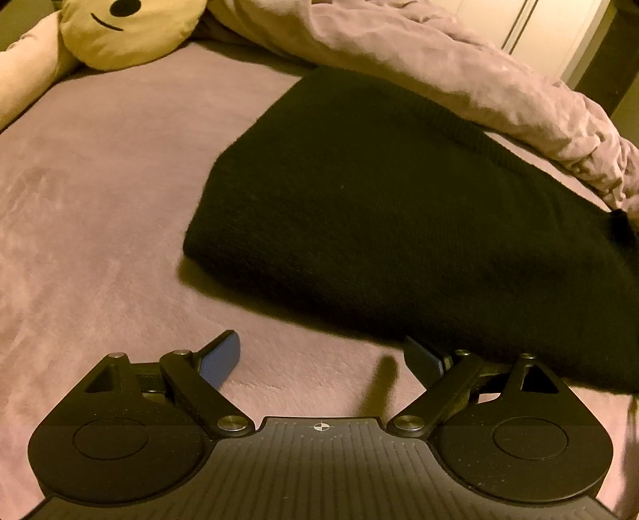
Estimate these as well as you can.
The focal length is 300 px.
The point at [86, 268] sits 15.5 cm from the camera.
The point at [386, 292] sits 16.1 cm from the camera.
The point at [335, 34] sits 31.6 cm from the camera.
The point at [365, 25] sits 32.7 cm from the camera.
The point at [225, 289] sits 17.3 cm from the camera.
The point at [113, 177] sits 20.2 cm from the camera.
